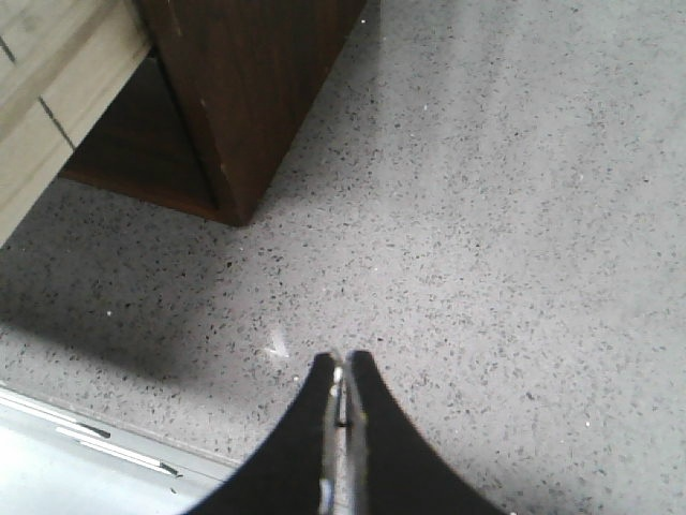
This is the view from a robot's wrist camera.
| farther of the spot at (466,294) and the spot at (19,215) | The spot at (466,294) |
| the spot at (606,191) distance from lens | 11.6 inches |
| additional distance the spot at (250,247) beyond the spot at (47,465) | 2.1 inches |
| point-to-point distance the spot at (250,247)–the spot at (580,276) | 6.8 inches |
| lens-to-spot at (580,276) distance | 10.6 inches |
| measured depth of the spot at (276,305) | 10.4 inches |
